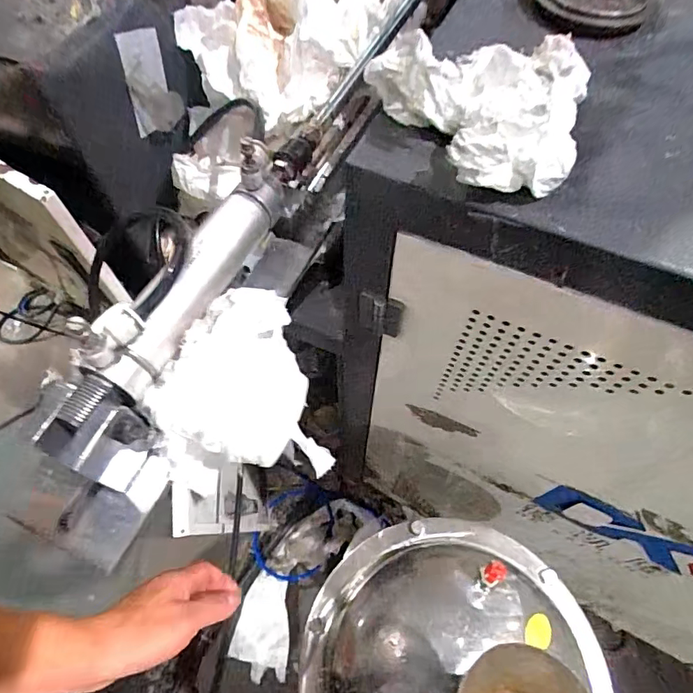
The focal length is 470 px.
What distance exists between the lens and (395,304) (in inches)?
15.17

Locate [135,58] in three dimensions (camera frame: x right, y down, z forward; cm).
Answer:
(-18.3, -25.0, 40.7)

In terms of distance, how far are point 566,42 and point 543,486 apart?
0.48 metres

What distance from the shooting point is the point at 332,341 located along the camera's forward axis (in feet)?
1.67

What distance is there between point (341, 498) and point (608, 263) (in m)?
0.94

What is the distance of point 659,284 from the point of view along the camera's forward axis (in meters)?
0.27

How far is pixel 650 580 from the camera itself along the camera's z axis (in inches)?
26.31

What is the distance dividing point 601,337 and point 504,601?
0.992 ft

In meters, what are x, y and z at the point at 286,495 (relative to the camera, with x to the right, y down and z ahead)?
(-0.145, 0.363, 1.142)

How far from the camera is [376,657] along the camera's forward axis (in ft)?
1.53

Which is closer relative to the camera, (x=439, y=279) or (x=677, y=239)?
(x=677, y=239)

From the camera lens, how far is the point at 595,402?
1.279 feet

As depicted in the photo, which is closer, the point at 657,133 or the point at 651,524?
the point at 657,133

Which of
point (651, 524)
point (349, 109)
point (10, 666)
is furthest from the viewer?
point (651, 524)

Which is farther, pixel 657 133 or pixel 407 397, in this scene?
pixel 407 397

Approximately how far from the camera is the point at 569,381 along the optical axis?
0.38m

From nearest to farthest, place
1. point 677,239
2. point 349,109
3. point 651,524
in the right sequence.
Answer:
1. point 677,239
2. point 349,109
3. point 651,524

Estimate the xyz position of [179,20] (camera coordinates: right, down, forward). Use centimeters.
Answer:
(-15.3, -29.9, 43.0)

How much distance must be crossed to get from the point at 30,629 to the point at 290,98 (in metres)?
0.45

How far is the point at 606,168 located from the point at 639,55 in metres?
0.14

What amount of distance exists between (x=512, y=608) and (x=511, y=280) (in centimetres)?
34.8

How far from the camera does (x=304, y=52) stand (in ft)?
1.36

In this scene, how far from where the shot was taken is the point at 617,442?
0.42 m
